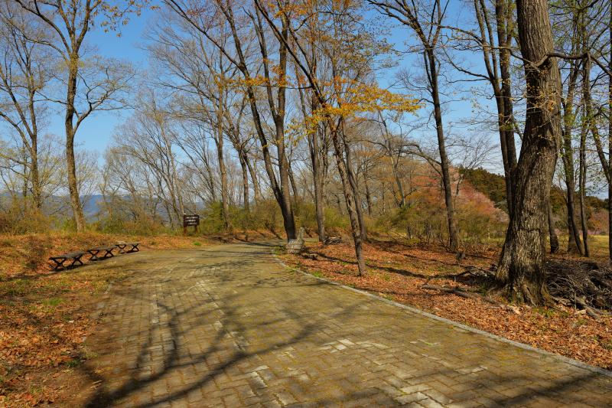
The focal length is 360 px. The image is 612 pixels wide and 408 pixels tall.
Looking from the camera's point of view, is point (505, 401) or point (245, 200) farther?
point (245, 200)

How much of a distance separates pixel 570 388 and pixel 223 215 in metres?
23.3

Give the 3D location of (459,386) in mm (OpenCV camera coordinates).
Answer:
(1510, 1799, 3566)

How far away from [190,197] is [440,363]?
51625 mm

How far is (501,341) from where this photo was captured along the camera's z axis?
193 inches

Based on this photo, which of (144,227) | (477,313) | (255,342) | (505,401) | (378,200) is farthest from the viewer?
(378,200)

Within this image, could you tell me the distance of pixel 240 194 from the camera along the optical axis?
56.4 meters

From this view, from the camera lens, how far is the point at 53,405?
3.50 metres

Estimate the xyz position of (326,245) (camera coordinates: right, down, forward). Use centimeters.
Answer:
(93, 189, 1658)

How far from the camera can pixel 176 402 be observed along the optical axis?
346 centimetres

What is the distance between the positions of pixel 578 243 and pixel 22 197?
24.8 meters

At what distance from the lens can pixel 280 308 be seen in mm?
6637

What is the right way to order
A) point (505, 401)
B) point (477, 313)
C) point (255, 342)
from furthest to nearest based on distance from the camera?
point (477, 313) > point (255, 342) > point (505, 401)

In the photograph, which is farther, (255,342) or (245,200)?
(245,200)

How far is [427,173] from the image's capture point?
3247 centimetres

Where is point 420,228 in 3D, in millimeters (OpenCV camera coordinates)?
(6149, 1316, 19484)

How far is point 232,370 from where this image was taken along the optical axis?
4.10m

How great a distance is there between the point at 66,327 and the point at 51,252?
344 inches

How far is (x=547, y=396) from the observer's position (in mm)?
3371

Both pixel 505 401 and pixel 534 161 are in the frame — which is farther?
pixel 534 161

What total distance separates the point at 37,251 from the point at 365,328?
12030 millimetres

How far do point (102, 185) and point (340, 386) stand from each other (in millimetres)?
47727

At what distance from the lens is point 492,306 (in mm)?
6594
